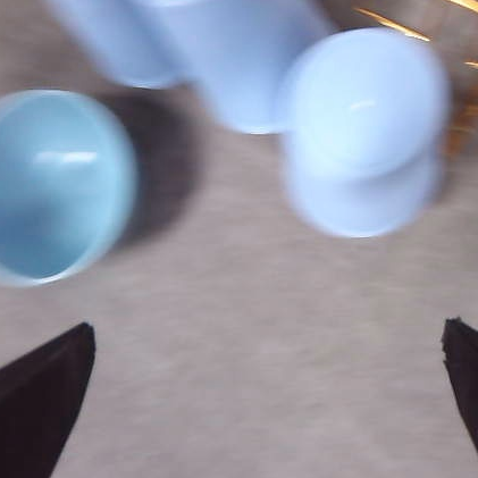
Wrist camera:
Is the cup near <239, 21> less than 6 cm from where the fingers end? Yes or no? no
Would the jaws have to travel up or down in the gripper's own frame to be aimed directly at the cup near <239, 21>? up
